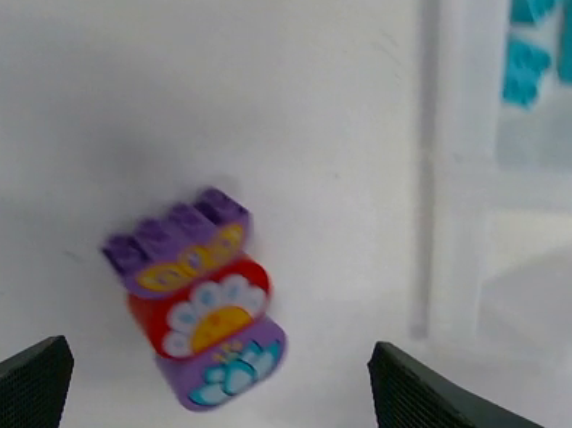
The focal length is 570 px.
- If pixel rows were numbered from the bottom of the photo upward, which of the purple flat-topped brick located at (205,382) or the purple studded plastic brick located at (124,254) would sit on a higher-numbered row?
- The purple studded plastic brick.
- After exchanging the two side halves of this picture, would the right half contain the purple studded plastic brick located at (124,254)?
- Yes.
